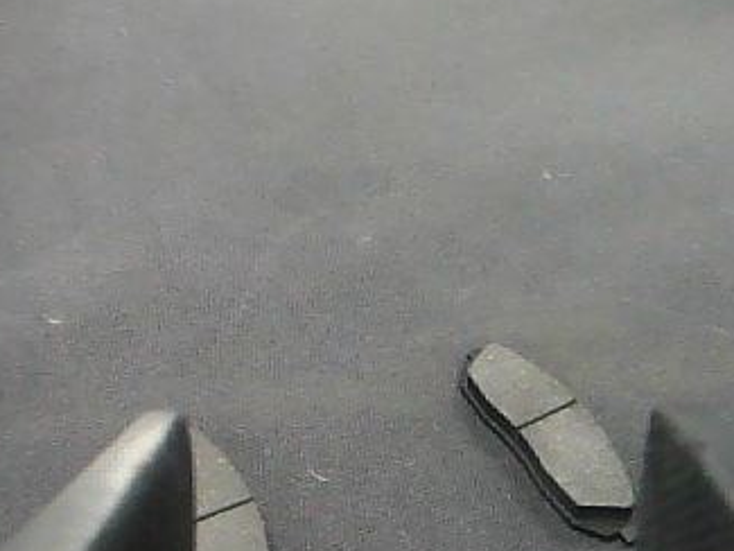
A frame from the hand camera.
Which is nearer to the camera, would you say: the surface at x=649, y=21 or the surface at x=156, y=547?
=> The surface at x=156, y=547.
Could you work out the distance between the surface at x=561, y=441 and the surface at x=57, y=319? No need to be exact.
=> 0.24 m.
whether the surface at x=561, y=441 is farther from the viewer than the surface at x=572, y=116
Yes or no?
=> No.
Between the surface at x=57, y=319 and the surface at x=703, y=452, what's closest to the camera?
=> The surface at x=703, y=452.
